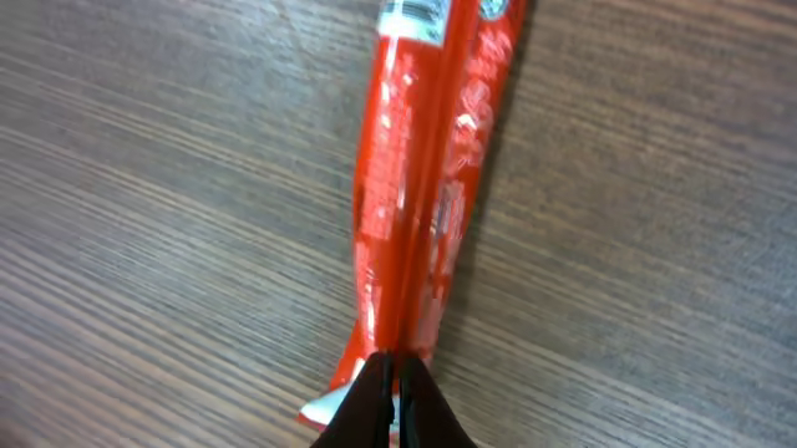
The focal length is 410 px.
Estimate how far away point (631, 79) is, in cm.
8.8
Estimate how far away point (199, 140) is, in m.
0.122
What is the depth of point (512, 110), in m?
0.096
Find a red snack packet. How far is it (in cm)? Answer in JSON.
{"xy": [443, 50], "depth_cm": 8.9}
